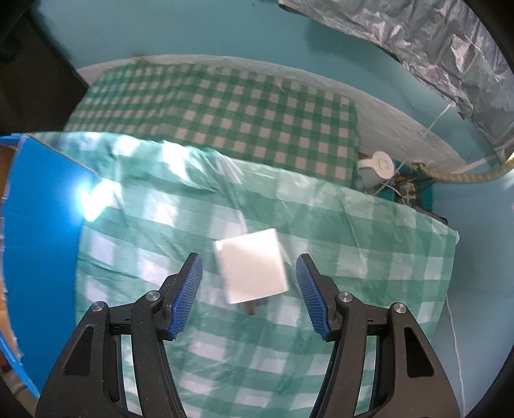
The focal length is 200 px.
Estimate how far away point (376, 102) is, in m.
0.527
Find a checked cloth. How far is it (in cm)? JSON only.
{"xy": [321, 225], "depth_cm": 17.1}
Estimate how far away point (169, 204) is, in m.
0.174
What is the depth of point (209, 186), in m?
0.176
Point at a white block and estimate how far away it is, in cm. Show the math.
Location: (252, 267)
Opposite edges: (220, 273), (283, 259)
Size in pixels = √((283 - 220)² + (273 - 259)²) = 65 px
Real size ≈ 4.8 cm
Distance from the camera = focal length × real size / size in pixels = 200 × 4.8 / 65 = 14.8 cm
